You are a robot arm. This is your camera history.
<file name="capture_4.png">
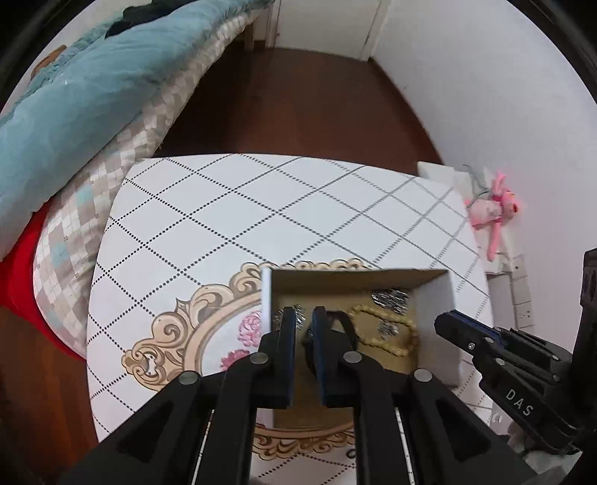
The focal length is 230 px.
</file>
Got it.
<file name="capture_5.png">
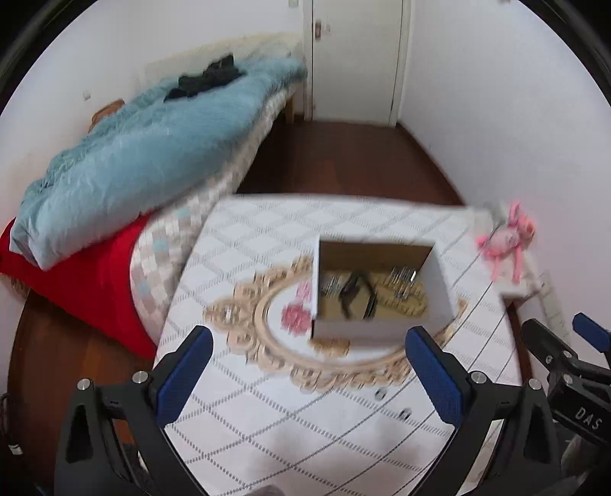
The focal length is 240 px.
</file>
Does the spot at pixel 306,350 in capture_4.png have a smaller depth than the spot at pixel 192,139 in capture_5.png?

yes

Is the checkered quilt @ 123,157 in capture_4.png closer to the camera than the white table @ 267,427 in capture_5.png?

no

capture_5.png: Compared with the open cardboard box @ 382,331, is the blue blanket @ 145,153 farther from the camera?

yes

